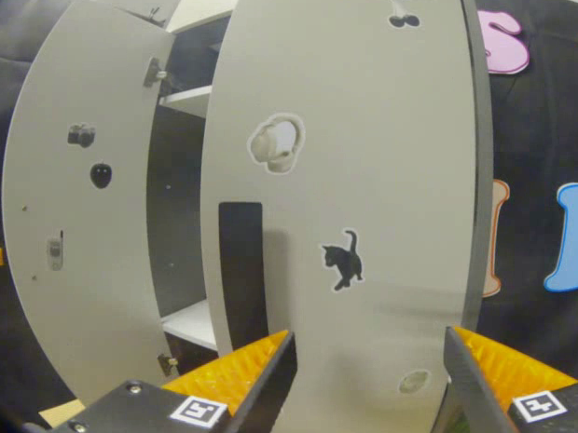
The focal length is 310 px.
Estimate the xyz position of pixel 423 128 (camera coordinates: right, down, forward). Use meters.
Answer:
(0.138, -0.107, 0.281)

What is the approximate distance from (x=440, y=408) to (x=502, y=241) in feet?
1.59

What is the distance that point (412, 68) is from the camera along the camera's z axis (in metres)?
0.28

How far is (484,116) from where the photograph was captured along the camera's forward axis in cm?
26.4

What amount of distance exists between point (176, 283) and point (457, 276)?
0.53m

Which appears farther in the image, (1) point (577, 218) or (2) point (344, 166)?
(1) point (577, 218)

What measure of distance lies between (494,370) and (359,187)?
24.3cm

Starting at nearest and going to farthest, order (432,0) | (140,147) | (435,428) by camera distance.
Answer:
(432,0)
(435,428)
(140,147)

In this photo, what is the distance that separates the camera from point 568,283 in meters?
0.52

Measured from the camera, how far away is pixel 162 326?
534 millimetres

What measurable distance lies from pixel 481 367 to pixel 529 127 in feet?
2.38

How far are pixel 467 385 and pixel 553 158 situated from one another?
28.90 inches

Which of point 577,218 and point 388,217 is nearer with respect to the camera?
point 388,217

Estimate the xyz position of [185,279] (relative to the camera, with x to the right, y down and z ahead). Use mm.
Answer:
(-230, 152, 617)

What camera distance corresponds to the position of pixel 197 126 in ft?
1.98

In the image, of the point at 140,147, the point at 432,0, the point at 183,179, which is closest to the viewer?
the point at 432,0

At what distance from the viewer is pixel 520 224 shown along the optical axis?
561 mm

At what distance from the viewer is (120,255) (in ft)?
1.49

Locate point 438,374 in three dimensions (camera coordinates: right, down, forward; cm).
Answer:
(17.6, 23.6, 30.0)

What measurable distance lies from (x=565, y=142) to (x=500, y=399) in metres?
0.78

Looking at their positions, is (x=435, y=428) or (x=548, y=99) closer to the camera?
(x=435, y=428)

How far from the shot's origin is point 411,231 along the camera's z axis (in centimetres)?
29.7

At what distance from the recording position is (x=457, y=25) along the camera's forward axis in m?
0.26
